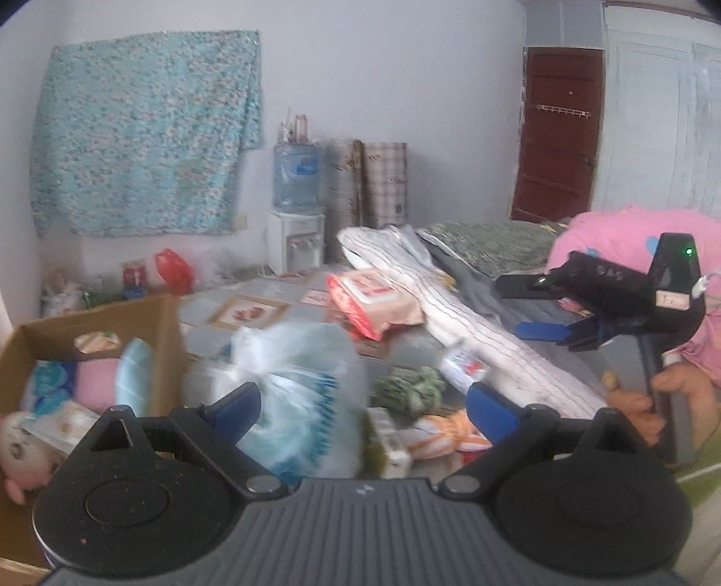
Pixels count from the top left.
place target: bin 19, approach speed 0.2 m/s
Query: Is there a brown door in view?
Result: Yes, there's a brown door in the back wall.
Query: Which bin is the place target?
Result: The place target is bin 19.
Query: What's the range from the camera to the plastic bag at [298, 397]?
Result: 30 cm.
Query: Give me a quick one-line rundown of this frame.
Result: A cluttered room seen past a black gripper, with an open cardboard box, plastic bags and cloth on the floor, a water dispenser by the wall and a hand holding a black device on the right.
